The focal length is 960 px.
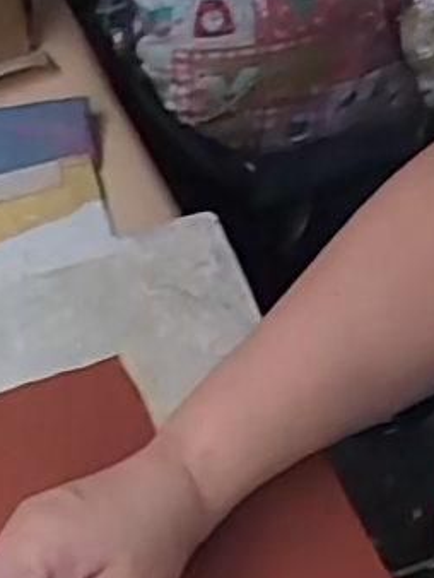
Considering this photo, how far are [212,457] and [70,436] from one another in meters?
0.087

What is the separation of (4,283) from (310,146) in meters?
0.261

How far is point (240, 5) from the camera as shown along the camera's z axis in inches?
22.94

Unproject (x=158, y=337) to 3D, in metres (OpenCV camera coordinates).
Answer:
(-0.030, 0.024, 0.479)

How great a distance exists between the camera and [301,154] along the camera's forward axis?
66.0cm

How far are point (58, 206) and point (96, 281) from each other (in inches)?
2.22

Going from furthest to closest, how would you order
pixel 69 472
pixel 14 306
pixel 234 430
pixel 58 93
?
pixel 58 93 > pixel 14 306 > pixel 69 472 > pixel 234 430

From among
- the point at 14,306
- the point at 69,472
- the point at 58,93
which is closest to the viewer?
the point at 69,472

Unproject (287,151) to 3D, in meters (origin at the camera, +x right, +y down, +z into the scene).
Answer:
(0.049, -0.095, 0.662)

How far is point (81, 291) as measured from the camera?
1.613 feet

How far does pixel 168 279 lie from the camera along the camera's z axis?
19.53 inches

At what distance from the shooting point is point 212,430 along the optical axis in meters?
0.395

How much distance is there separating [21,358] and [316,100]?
29.1 cm

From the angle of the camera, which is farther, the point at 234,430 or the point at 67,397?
the point at 67,397

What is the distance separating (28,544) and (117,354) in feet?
0.445

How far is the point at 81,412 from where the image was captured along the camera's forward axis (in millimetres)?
455

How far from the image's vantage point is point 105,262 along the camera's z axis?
1.642 feet

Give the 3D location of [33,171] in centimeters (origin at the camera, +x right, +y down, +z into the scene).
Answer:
(-10.2, -6.5, 53.0)

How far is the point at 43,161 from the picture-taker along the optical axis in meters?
0.534

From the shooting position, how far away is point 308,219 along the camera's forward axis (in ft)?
2.109

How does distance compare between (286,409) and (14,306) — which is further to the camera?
(14,306)

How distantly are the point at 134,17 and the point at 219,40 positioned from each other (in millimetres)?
57

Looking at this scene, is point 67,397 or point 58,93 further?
point 58,93
